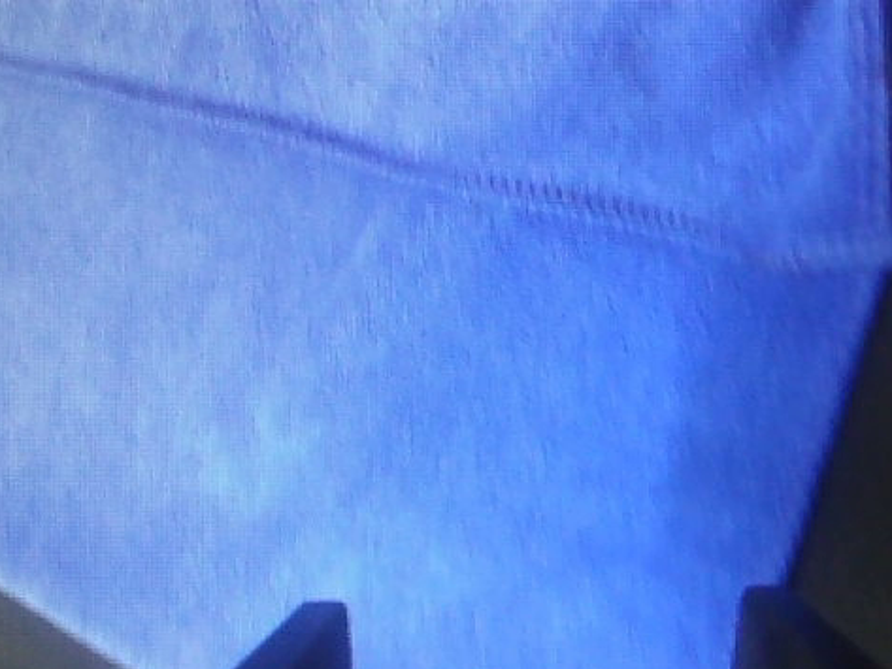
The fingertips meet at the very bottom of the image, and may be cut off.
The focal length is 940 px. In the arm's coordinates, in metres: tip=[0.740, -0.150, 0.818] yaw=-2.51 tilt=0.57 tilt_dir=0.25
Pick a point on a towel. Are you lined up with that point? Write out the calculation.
Towel: at (400, 377)
Spot straight below the gripper: (714, 531)
Offset right in the image ~ -0.074 m
Offset up in the image ~ 0.024 m
Image right, in the arm's axes = (cos(yaw), sin(yaw)) = (cos(-2.51), sin(-2.51)) = (-0.807, -0.590)
Image up, in the arm's axes = (-sin(yaw), cos(yaw)) = (0.590, -0.807)
Move = offset right * image right + offset up * image up = -0.074 * (-0.807, -0.590) + 0.024 * (0.590, -0.807) = (0.074, 0.024) m
Goal = tip + move = (0.740, -0.150) + (0.074, 0.024) = (0.814, -0.126) m
Distance to move = sqrt(0.074**2 + 0.024**2) = 0.078 m
Lined up (within 0.02 m)? 0.078 >= 0.02, so no
